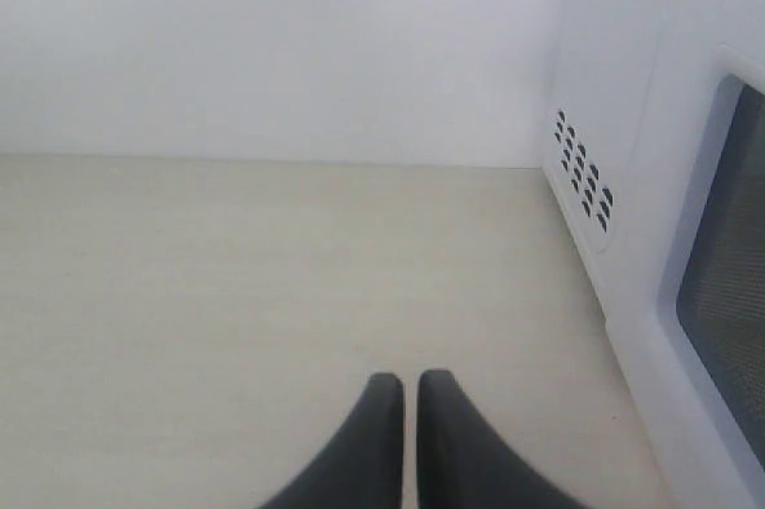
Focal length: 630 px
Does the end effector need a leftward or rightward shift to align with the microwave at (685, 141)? Right
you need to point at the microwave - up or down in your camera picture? Up
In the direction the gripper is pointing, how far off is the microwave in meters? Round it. 0.20 m
